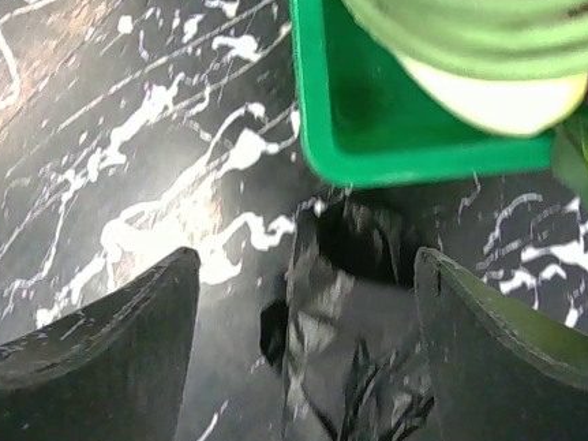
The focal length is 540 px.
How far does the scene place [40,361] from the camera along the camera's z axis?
0.254 ft

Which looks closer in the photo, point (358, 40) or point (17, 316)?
point (358, 40)

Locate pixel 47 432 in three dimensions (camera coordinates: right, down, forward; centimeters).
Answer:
(-3.0, 2.6, 6.8)

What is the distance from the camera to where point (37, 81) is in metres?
0.251

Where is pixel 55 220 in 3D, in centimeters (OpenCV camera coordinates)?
(-11.7, 0.0, 26.7)

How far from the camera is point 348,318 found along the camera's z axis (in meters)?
0.223

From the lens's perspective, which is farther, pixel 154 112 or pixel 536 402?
pixel 154 112

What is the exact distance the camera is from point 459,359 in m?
0.109

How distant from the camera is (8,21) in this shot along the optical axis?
24.4cm

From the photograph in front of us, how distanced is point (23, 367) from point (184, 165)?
0.194m

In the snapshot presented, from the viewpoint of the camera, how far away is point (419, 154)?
201 mm

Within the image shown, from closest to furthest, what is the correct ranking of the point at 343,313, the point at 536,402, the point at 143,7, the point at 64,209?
1. the point at 536,402
2. the point at 343,313
3. the point at 143,7
4. the point at 64,209

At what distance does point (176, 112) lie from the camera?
25.6 centimetres

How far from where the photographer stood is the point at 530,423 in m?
0.074

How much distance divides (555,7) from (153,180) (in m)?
0.188

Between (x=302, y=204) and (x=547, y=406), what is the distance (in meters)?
0.204

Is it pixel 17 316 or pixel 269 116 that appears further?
pixel 17 316

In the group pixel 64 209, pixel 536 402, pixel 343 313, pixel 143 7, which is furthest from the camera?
pixel 64 209

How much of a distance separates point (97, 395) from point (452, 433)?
0.244ft

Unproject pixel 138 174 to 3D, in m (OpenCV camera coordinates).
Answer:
(-0.076, -0.023, 0.262)

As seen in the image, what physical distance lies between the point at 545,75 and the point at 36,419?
17.4cm

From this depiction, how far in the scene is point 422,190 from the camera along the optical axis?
10.52 inches

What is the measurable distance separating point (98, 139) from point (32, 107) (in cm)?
3.4
